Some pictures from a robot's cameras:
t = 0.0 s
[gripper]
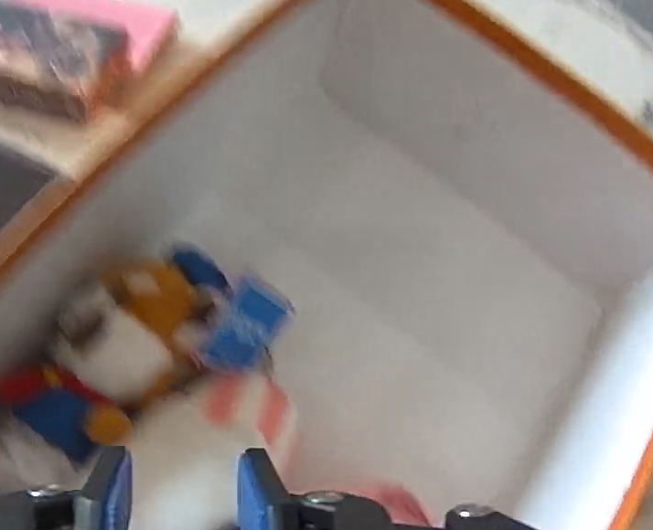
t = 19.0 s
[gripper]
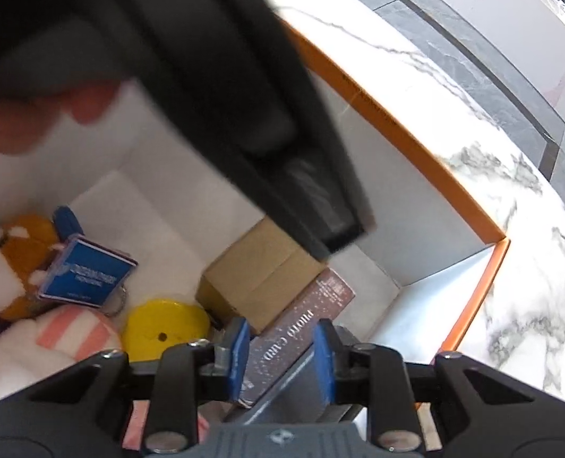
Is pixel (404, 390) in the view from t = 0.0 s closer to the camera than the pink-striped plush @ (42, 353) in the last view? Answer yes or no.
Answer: No
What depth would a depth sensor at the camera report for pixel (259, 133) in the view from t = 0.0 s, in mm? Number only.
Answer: 364
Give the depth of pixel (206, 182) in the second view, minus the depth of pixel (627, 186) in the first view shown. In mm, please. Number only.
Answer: -46
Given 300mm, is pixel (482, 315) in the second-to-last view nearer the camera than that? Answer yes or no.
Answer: No
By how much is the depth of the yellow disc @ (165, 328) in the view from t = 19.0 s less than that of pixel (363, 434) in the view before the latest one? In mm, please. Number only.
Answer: 107
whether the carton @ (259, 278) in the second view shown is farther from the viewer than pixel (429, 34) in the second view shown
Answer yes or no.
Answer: No
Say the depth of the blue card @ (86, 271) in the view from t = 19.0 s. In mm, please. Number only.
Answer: 187
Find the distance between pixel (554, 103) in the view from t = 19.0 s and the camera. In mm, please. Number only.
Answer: 1259
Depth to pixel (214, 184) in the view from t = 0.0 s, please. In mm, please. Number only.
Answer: 350
